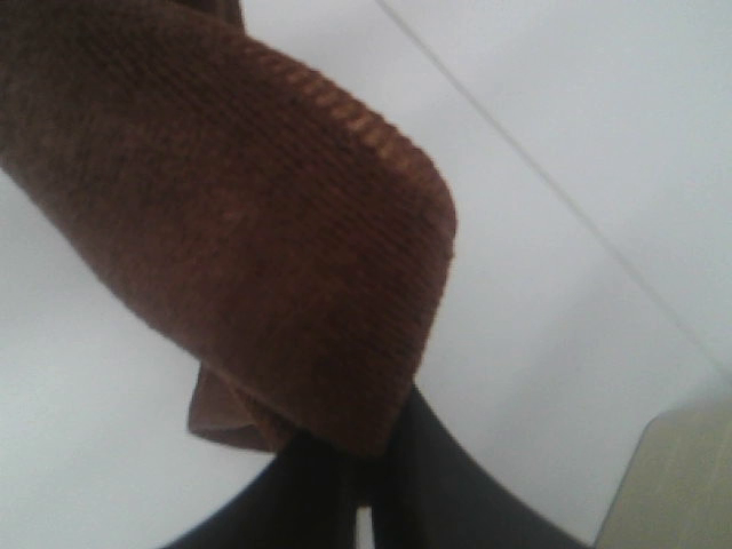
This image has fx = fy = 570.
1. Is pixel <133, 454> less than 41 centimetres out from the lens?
yes
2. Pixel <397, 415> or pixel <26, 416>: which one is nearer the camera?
pixel <397, 415>
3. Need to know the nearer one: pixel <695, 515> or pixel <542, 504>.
pixel <695, 515>
